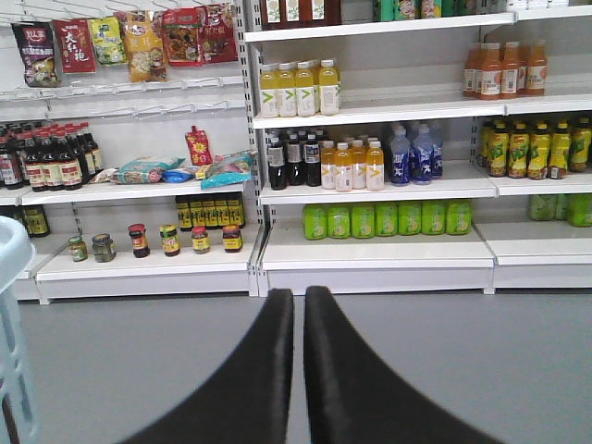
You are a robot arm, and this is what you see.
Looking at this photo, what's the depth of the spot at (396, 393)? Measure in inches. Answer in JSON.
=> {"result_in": 2.8}
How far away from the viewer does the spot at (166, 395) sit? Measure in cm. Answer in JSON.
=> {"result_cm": 143.1}
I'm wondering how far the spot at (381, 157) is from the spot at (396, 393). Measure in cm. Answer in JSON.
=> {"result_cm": 165.8}
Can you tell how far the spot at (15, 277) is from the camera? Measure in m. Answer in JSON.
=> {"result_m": 0.286}
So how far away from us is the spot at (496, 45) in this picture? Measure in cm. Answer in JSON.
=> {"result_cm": 162.5}
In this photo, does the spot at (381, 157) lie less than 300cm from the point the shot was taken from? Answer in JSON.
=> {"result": true}
